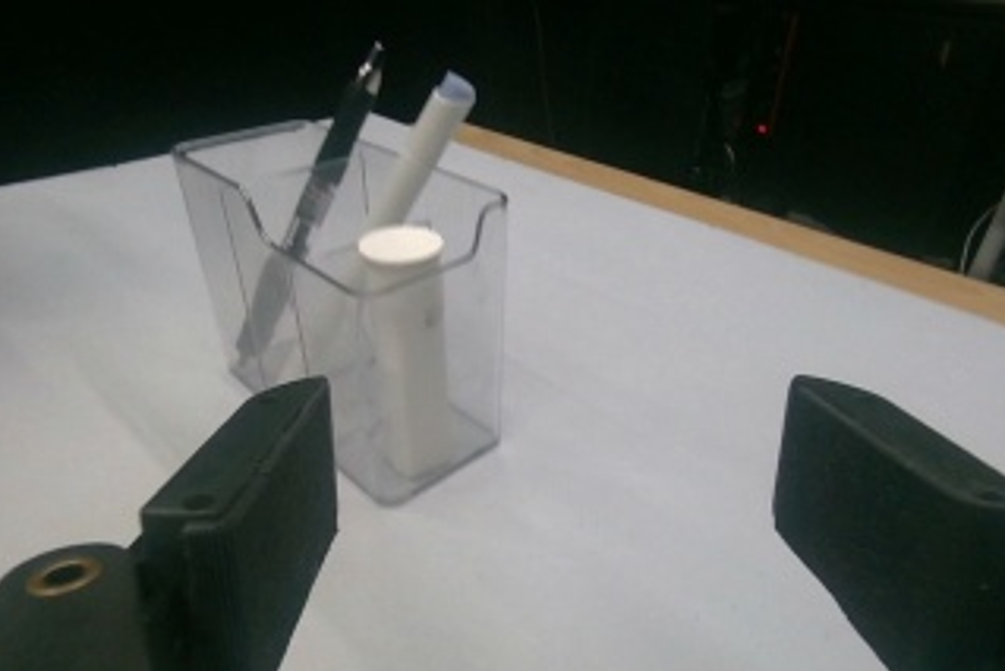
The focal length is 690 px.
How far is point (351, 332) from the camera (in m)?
0.206
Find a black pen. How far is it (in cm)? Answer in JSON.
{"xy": [360, 89], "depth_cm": 25.6}
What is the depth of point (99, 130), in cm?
58.6
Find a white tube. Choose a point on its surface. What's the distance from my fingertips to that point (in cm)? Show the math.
Where the fingertips would meet: pixel (539, 417), depth ~ 11.2 cm
White tube: pixel (398, 247), depth ~ 21.2 cm
Ahead = object depth - fingertip depth = 21.2 - 11.2 = 10.0 cm
Right of the fingertips ~ -3.6 cm
Down from the fingertips ~ -4.7 cm
Total distance = sqrt(ahead**2 + right**2 + down**2) = sqrt(10.0**2 + (-3.6)**2 + (-4.7)**2) = 11.6 cm
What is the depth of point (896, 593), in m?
0.074
